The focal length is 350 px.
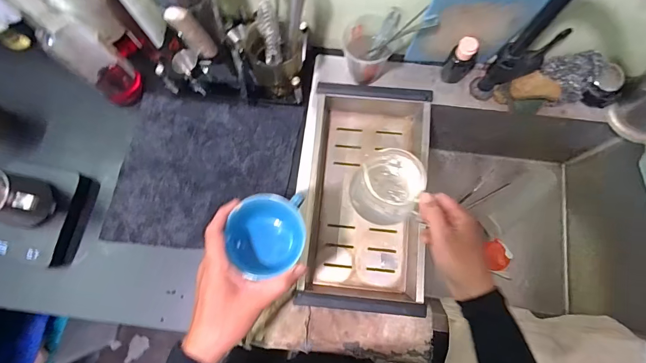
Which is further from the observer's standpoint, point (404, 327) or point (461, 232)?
point (404, 327)

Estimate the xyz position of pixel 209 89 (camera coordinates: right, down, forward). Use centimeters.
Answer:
(-20.5, -16.6, 63.6)

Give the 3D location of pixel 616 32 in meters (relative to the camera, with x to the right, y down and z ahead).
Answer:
(0.448, -0.227, 0.537)

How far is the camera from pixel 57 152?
62.0 cm

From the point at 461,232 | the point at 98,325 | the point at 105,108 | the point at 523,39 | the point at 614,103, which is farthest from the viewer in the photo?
the point at 98,325

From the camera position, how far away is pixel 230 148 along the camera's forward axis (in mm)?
616

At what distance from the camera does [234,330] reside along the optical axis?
0.36 metres

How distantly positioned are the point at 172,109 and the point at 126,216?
0.20 m

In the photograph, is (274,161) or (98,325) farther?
(98,325)

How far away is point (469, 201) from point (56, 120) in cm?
83.1

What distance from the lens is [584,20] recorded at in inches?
21.22

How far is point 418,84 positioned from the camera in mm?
634

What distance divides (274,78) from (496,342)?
0.49 meters

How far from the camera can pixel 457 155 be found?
799 millimetres

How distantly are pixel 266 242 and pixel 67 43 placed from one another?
451 mm

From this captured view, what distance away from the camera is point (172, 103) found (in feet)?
2.11

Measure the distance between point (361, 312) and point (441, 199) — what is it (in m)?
0.23

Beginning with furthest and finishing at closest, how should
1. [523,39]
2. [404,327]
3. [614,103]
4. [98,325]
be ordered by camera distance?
[98,325], [614,103], [404,327], [523,39]

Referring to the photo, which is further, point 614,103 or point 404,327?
point 614,103

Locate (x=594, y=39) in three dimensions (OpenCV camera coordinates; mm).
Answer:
(424, -222, 549)

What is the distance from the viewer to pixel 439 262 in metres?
0.41

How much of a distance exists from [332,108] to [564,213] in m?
0.56

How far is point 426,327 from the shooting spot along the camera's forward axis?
1.764 feet
